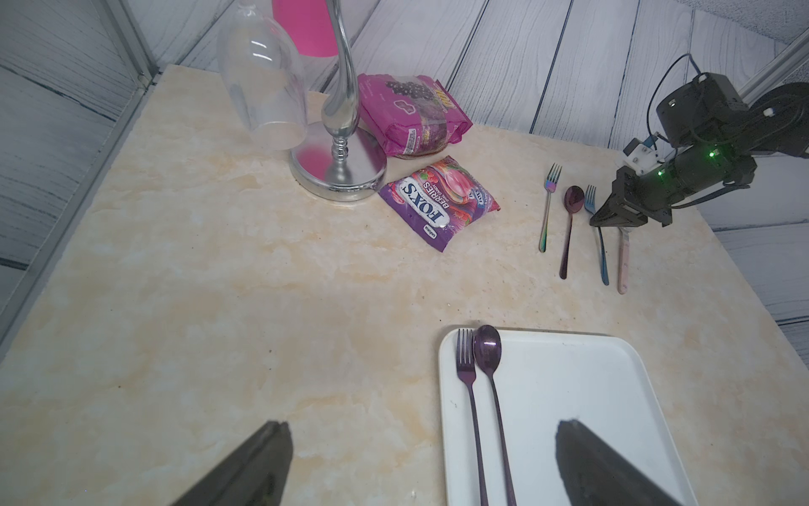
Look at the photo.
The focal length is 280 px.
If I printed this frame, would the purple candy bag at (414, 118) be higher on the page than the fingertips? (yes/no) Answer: yes
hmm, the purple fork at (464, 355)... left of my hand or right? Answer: right
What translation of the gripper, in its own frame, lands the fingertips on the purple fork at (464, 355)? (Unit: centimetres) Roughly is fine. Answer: right 6 cm, down 15 cm, forward 19 cm
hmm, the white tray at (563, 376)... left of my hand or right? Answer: right
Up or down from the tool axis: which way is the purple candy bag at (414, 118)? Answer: up
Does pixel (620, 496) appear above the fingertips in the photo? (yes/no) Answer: no
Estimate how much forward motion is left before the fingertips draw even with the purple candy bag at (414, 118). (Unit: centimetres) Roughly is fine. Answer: 40 cm
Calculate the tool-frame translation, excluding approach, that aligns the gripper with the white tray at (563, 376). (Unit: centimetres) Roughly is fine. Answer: right 20 cm, down 20 cm
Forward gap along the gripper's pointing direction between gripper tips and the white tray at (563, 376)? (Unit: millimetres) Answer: 199 mm
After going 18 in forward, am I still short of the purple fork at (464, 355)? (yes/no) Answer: no
